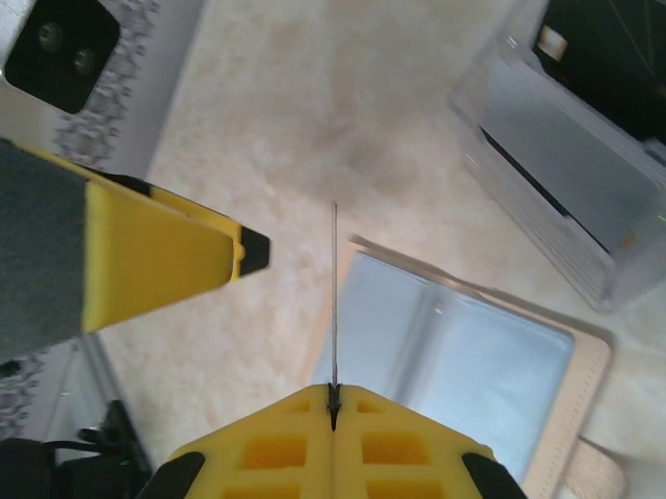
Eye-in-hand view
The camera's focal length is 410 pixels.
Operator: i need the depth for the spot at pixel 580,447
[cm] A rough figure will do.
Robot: 16cm
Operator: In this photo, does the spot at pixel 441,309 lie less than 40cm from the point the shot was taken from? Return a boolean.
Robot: true
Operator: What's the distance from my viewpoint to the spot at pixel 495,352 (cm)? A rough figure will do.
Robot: 19cm
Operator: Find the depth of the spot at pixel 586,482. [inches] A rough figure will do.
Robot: 6in
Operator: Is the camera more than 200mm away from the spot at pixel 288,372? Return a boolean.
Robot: true
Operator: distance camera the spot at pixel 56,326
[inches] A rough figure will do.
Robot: 4in
